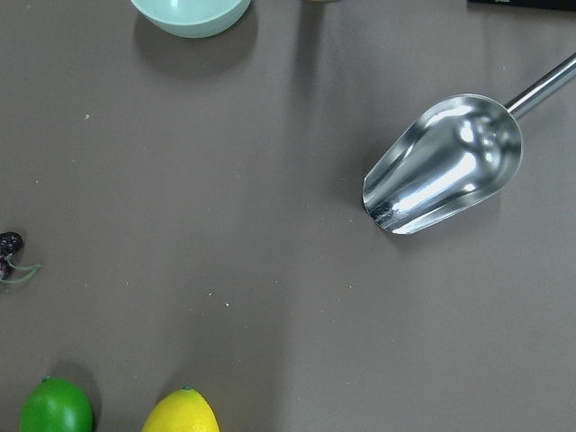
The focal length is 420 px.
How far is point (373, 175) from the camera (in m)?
0.394
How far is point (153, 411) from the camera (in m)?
0.349
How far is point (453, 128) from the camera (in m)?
0.386
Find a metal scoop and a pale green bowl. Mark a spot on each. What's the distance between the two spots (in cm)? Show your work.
Metal scoop: pixel (459, 153), depth: about 38.6 cm
Pale green bowl: pixel (189, 13), depth: about 45.1 cm
Offset across the image: about 31.1 cm
Depth offset = 45.1 - 38.6 = 6.5 cm
Total distance = sqrt(offset across the image^2 + depth offset^2) = sqrt(31.1^2 + 6.5^2) = 31.8 cm
